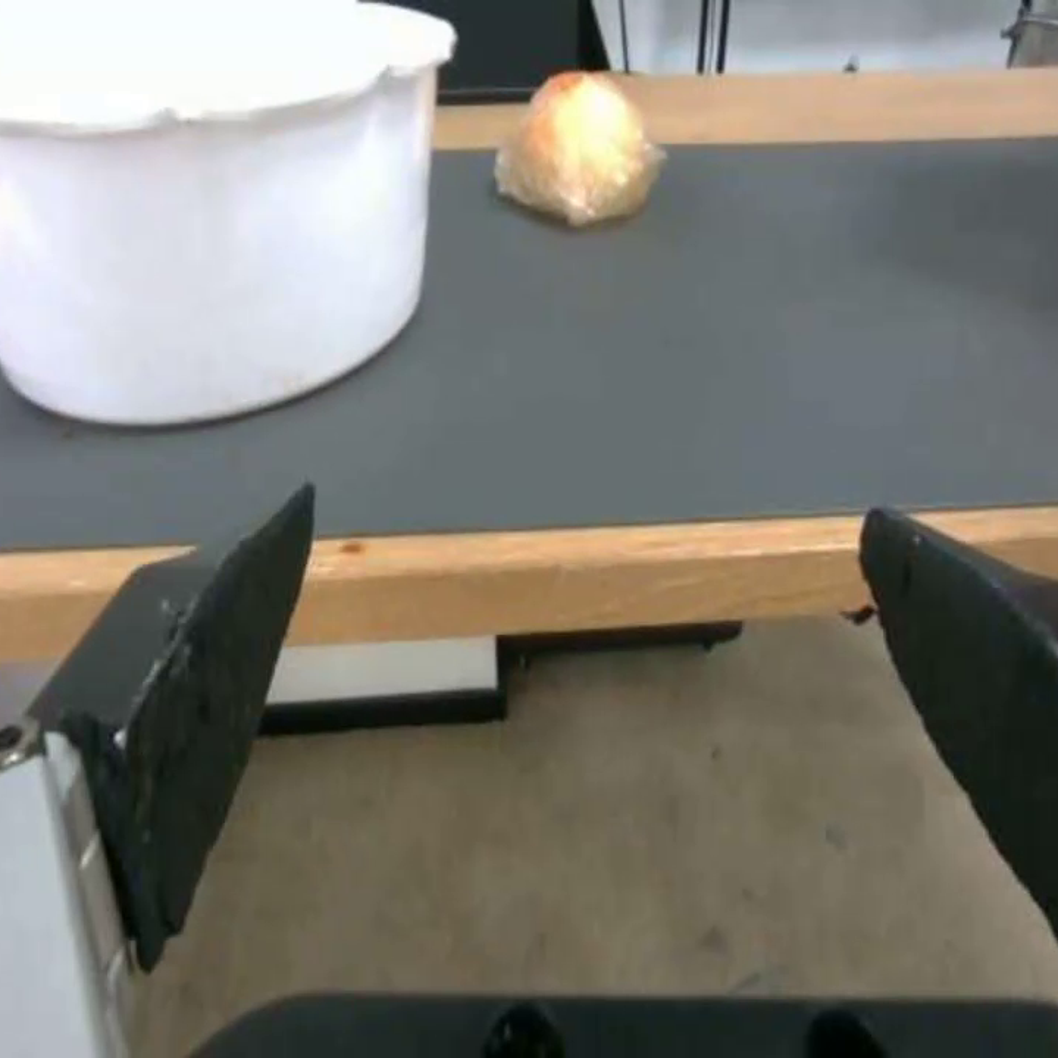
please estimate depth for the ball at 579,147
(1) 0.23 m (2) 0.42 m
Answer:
2
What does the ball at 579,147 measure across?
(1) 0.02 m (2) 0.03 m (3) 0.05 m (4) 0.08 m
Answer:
4
